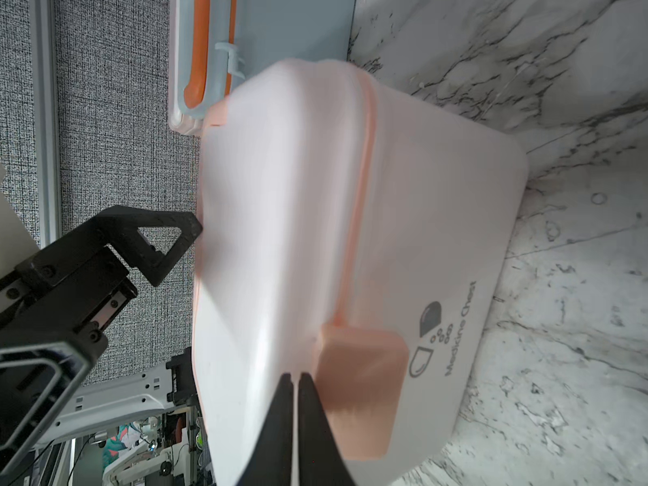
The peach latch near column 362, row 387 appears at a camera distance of 0.101 m.
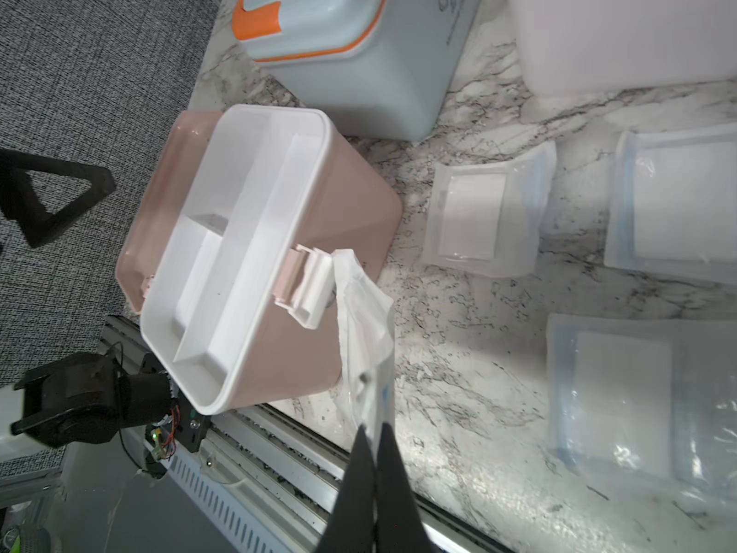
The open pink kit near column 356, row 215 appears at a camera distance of 0.256 m.
